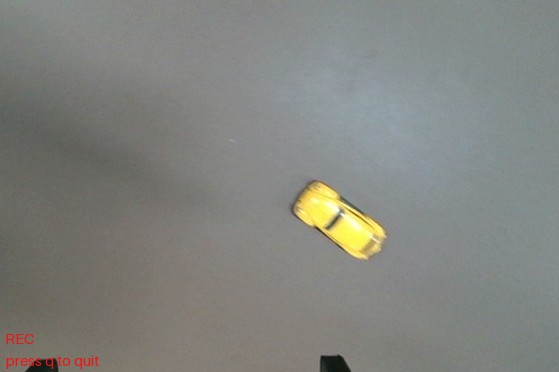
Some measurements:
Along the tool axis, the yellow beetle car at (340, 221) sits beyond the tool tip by 31.4cm.
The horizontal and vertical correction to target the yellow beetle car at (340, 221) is 14.3cm to the right and 0.2cm up.
